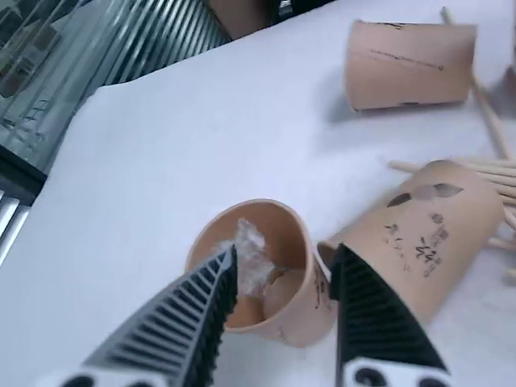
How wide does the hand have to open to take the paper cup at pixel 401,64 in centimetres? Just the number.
5
